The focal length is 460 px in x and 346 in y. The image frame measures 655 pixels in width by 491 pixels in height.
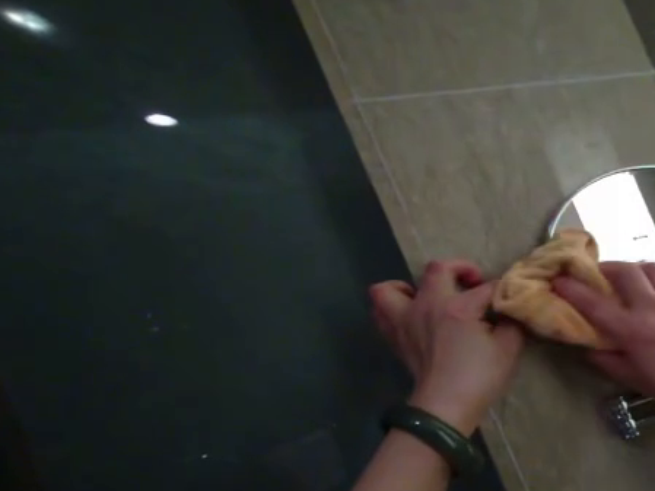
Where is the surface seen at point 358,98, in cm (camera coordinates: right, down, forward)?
(2.2, -14.2, 39.3)

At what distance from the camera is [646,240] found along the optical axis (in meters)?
1.526

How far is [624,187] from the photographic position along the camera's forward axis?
150.9cm

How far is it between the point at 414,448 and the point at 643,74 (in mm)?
421

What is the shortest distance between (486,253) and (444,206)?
0.055 meters

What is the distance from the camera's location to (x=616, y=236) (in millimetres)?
1665

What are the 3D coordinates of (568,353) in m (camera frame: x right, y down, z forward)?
(0.153, 0.102, 0.306)

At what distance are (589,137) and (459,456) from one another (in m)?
0.323

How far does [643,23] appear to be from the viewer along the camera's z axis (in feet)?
1.214

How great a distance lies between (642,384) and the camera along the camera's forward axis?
22.0 cm

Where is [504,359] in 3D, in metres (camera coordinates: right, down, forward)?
(0.088, 0.088, 0.262)

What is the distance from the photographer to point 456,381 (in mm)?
258

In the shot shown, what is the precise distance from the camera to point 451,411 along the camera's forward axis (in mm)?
247

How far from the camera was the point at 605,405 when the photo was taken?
0.291 metres

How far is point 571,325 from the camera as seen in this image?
258 mm
